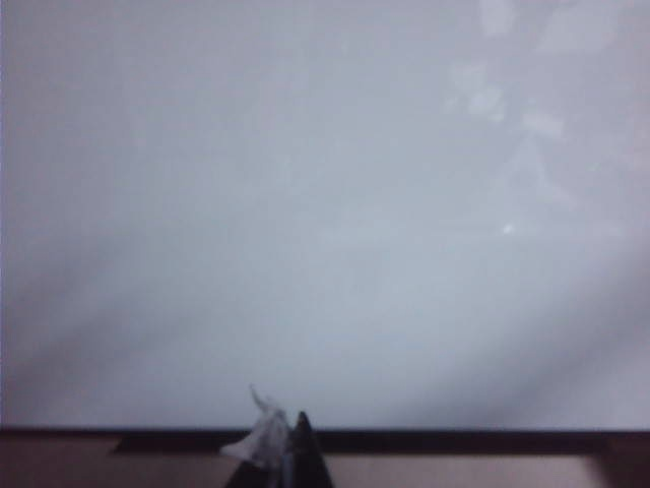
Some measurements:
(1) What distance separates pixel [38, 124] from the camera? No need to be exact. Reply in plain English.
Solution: Pixel [38, 124] appears at a camera distance of 46cm.
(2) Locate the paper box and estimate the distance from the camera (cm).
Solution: I'd need a view that shows the paper box, and this one doesn't.
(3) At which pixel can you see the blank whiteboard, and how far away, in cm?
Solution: [306, 203], 47cm
